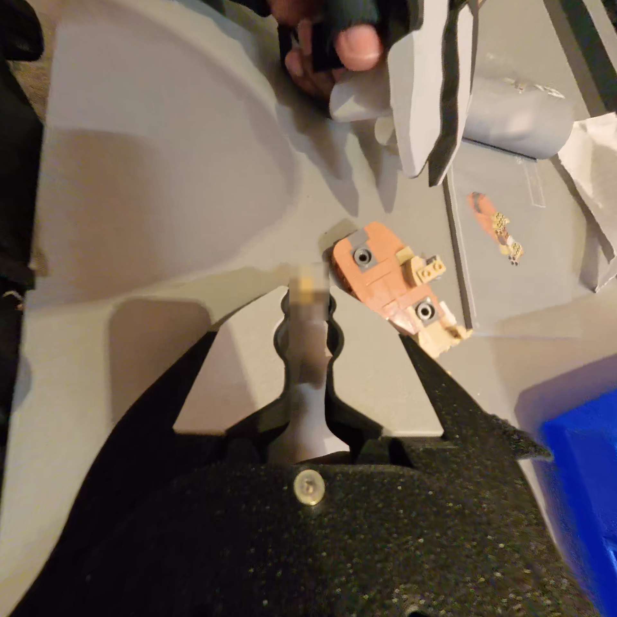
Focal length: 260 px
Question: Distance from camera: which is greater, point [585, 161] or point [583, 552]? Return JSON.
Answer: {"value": "point [585, 161]"}

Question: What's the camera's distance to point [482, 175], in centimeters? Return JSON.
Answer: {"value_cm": 24.1}

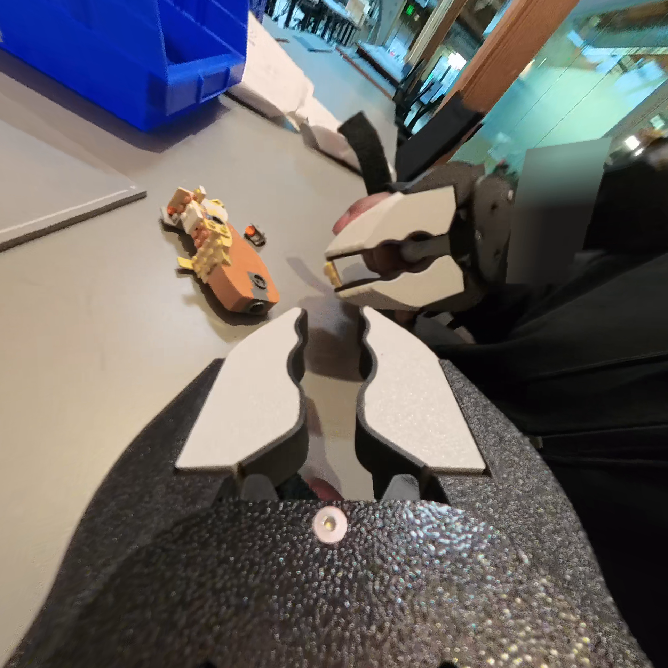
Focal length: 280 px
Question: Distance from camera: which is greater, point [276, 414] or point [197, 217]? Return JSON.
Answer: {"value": "point [197, 217]"}

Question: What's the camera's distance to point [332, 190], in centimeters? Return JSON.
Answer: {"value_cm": 39.6}

